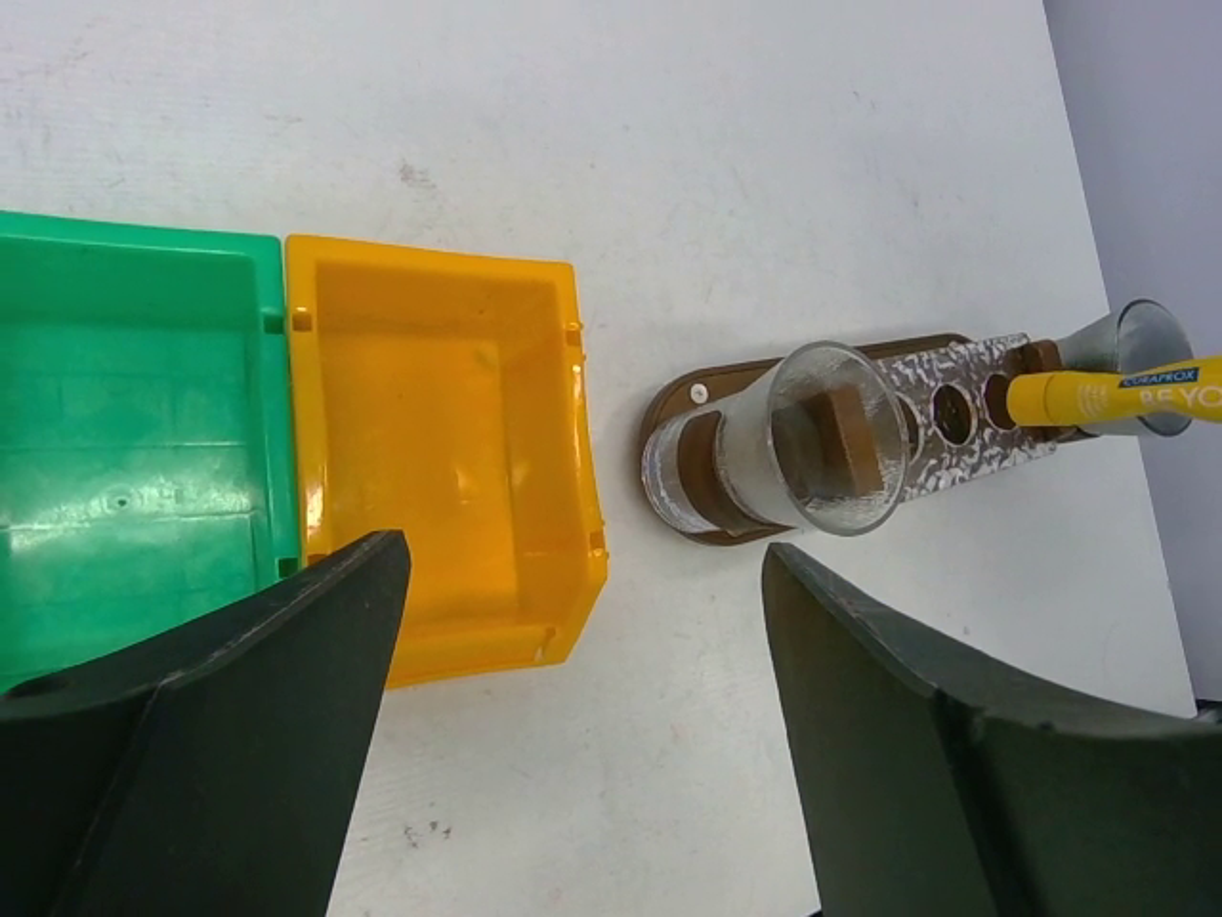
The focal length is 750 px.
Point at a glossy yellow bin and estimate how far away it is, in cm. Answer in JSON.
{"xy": [440, 363], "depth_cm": 37.6}
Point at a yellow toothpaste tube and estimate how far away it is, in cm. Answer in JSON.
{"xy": [1041, 400], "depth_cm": 40.6}
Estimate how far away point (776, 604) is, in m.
0.136
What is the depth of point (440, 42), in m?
0.406
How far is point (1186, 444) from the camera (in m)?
0.653
